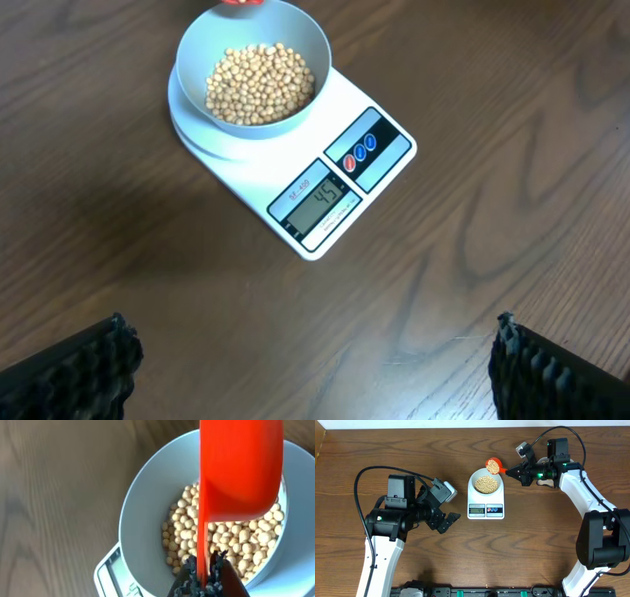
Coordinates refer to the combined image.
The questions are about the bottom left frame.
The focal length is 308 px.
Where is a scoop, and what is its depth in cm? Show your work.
Pixel: (240, 446)
Edges: (200, 477), (281, 479)
Size in pixels = √((281 - 200)² + (479 - 477)²) = 81 px
Physical size ≈ 2.7 cm
Distance = focal length · physical size / size in pixels = 308 · 2.7 / 81 = 10.3 cm
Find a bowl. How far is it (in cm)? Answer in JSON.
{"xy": [142, 509], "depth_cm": 23.3}
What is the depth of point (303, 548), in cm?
19.7
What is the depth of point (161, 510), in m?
0.245
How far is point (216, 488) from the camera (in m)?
0.098
